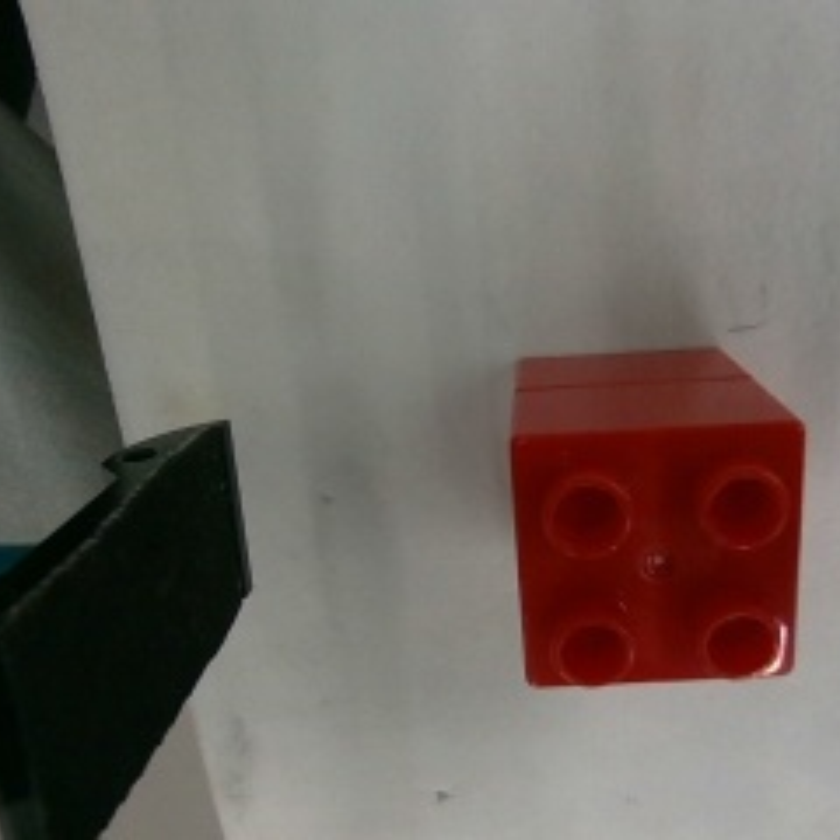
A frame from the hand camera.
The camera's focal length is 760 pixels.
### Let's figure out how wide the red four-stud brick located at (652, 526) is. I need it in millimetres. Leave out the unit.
30

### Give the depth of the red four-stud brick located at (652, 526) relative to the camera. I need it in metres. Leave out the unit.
0.083

